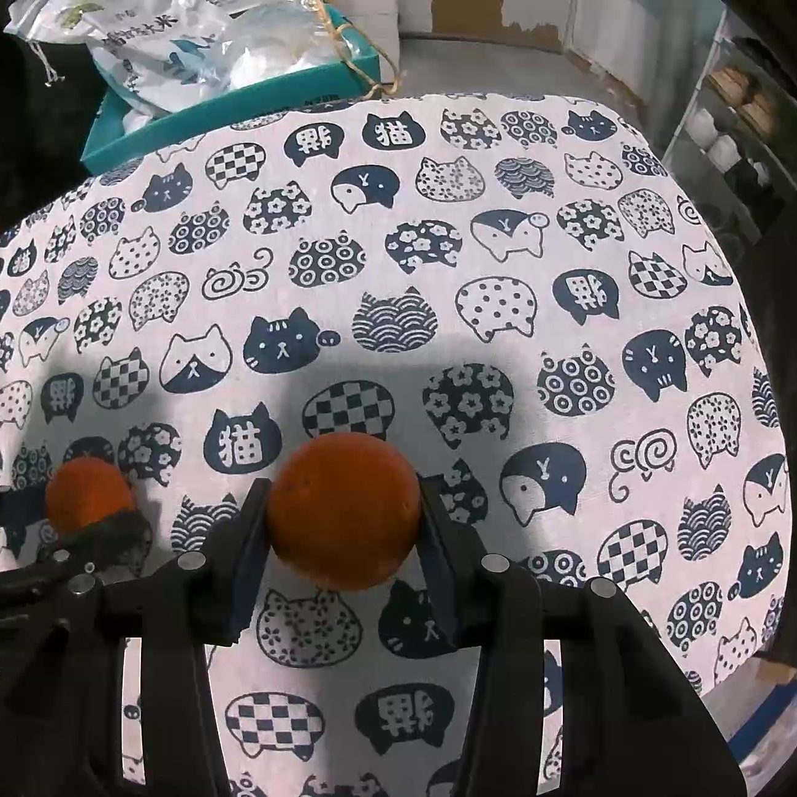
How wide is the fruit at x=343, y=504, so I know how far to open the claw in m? The true width of the fruit at x=343, y=504 is 0.040 metres.
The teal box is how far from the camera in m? The z-distance from the camera to the teal box is 0.286 metres.
